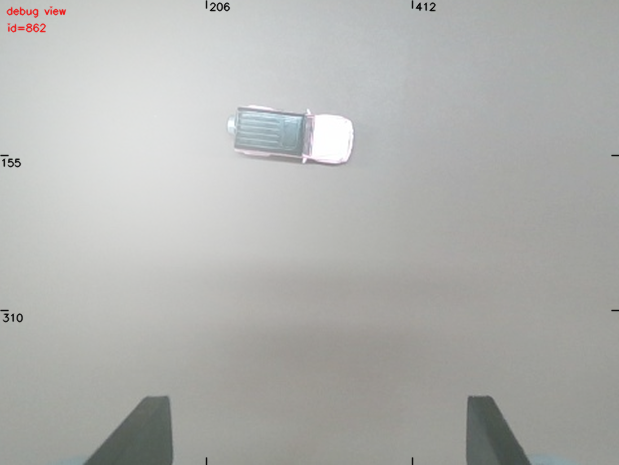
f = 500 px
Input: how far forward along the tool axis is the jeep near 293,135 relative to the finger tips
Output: About 373 mm
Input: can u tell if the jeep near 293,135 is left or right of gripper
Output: Left
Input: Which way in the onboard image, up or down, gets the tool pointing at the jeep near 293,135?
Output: Up
